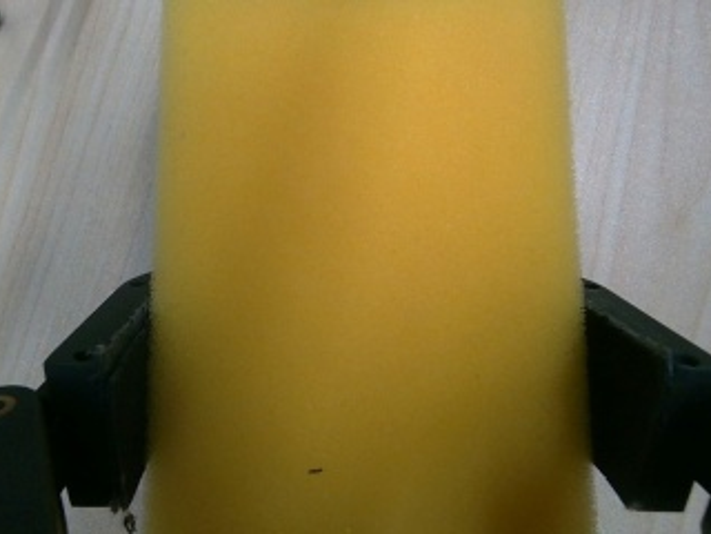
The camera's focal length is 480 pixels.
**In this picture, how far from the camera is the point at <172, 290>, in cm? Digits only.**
7.3

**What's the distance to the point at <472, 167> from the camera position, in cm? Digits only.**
7.2

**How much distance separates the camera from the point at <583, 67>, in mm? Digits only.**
122

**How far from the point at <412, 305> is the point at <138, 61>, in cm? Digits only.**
9.5

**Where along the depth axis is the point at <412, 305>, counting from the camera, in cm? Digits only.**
6.9

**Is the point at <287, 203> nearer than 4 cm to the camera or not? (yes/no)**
No

